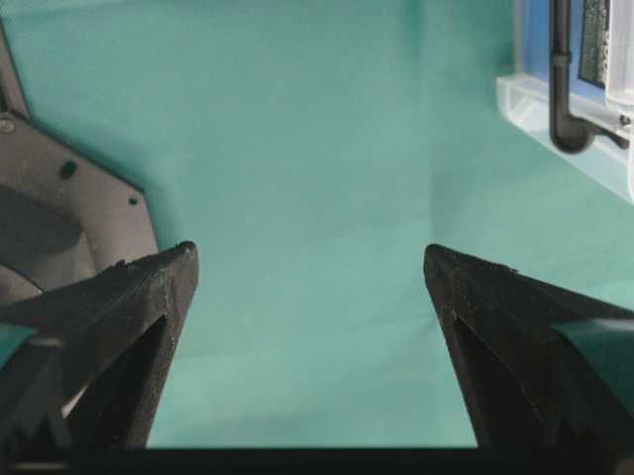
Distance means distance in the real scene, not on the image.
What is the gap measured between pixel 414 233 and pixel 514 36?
5.57 inches

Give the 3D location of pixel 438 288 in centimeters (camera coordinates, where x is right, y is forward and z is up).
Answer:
(3.2, 15.4, -1.4)

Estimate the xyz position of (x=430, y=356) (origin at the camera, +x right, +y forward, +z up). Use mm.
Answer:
(95, 484, -95)

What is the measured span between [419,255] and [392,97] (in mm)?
116

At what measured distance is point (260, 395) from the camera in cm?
47.6

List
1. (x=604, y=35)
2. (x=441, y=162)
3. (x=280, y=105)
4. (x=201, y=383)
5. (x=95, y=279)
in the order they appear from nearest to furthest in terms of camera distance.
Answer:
(x=95, y=279), (x=604, y=35), (x=280, y=105), (x=441, y=162), (x=201, y=383)

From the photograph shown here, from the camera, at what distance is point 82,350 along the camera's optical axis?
0.10 metres

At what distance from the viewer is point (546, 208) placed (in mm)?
443

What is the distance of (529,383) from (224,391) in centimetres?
39.1

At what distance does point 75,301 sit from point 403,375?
1.325ft

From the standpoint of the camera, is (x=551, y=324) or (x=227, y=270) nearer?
(x=551, y=324)

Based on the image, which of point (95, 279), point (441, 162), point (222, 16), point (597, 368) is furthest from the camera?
point (441, 162)

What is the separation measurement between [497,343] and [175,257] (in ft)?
0.24

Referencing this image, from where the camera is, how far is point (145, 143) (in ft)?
1.26

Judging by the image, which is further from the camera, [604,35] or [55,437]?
[604,35]

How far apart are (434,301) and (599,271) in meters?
0.37

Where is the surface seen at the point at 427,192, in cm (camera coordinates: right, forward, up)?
(8.1, 42.5, 2.7)

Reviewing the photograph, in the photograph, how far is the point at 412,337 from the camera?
474 mm

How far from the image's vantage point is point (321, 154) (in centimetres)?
40.3

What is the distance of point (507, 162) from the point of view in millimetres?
424

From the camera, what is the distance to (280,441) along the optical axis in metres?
0.50

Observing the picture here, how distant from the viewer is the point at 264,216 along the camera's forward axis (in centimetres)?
41.5

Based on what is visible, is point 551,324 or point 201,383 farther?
point 201,383
